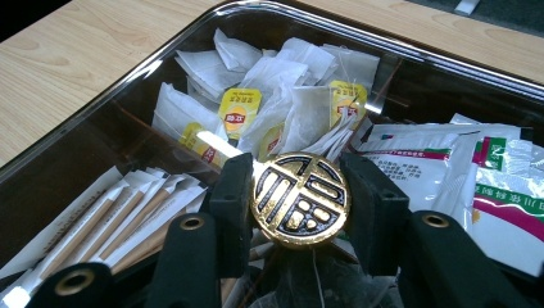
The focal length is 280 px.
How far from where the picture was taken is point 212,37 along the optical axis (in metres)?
0.194

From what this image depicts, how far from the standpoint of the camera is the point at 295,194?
0.088 meters

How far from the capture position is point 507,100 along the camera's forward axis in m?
0.150

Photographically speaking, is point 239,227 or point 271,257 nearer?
point 239,227

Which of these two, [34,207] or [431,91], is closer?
[34,207]

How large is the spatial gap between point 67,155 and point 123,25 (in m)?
0.201

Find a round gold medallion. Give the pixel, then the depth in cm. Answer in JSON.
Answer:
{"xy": [302, 200], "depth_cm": 8.7}

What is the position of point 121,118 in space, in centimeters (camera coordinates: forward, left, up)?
(16.0, 8.6, 2.1)

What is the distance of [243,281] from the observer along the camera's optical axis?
108 millimetres

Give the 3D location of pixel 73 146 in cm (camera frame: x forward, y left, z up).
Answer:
(14.7, 10.5, 0.4)

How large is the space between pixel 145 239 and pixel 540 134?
21.2 centimetres

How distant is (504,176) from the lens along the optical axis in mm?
132

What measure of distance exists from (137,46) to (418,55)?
245mm

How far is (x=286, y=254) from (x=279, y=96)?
0.269ft

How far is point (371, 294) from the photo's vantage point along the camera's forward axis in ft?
0.329

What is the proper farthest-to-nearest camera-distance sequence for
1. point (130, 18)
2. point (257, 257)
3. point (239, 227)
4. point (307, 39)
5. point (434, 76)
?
point (130, 18)
point (307, 39)
point (434, 76)
point (257, 257)
point (239, 227)

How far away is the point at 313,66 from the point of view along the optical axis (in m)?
0.175

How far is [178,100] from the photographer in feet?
0.537
